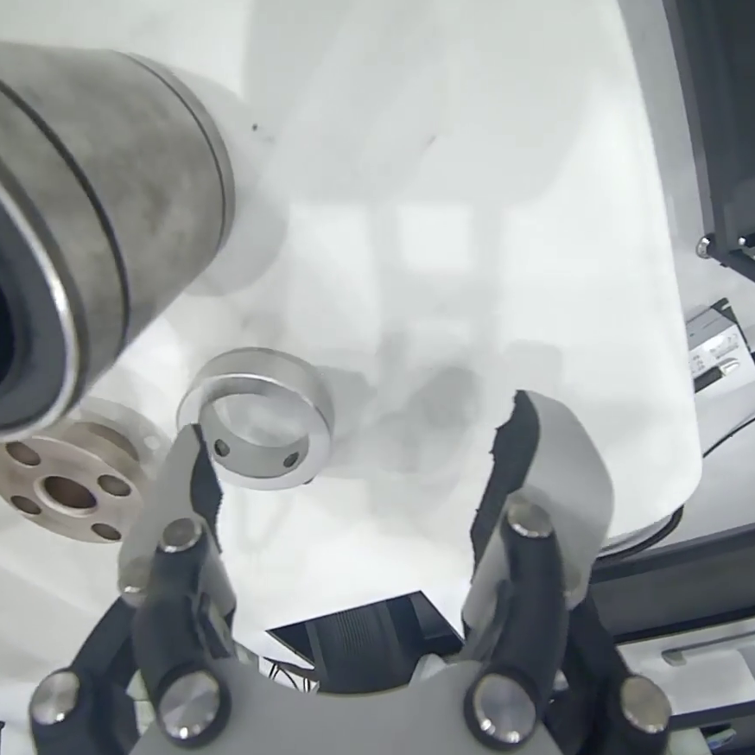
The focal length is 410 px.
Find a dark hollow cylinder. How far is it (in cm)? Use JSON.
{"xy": [111, 180], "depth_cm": 5.5}
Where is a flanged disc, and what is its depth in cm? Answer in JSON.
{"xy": [60, 494], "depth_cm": 14.9}
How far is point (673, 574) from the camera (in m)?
1.02
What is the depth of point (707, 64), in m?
0.46
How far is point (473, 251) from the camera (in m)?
0.10
